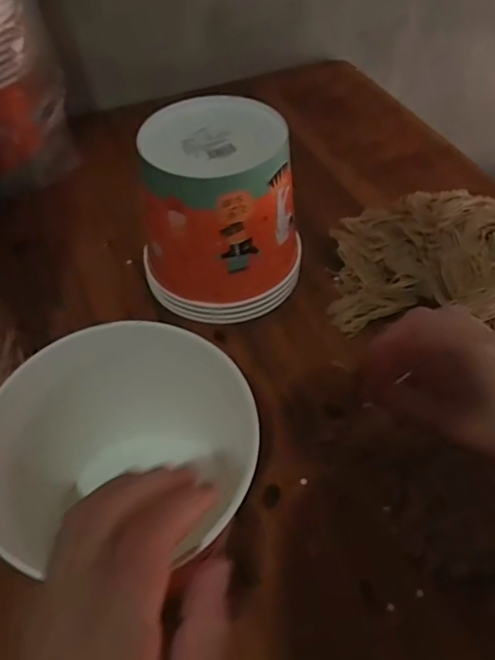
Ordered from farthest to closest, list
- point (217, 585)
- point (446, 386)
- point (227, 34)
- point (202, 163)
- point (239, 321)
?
1. point (227, 34)
2. point (239, 321)
3. point (202, 163)
4. point (446, 386)
5. point (217, 585)

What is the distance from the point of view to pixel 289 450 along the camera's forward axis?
43.3 centimetres

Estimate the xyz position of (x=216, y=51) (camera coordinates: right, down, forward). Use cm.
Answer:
(-4.7, -42.5, 79.5)

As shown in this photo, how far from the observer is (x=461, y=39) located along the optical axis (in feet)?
3.174

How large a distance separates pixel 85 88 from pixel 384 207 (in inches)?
18.65

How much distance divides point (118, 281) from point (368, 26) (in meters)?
0.634

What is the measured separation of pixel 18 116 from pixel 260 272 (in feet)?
1.225

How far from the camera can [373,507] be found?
1.339 ft

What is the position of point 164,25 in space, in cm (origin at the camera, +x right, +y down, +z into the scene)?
(-11.9, -43.5, 74.0)

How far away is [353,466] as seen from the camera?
42.5 centimetres

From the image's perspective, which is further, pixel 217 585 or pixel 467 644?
pixel 467 644

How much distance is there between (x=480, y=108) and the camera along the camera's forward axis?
1083mm

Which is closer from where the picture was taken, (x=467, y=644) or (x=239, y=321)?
(x=467, y=644)

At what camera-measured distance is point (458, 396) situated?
29.5 centimetres

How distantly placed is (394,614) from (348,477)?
97mm

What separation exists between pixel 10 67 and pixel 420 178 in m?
0.478

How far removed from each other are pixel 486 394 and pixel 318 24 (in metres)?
0.739

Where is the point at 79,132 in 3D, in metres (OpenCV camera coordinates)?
(-0.248, -0.291, 0.765)

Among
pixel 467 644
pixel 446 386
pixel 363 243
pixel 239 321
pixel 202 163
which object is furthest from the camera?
pixel 363 243

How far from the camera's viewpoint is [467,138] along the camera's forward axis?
3.656ft

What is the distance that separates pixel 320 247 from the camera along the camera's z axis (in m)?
0.580

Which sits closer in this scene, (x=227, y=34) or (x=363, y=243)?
(x=363, y=243)

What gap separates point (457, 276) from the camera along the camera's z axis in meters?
0.481
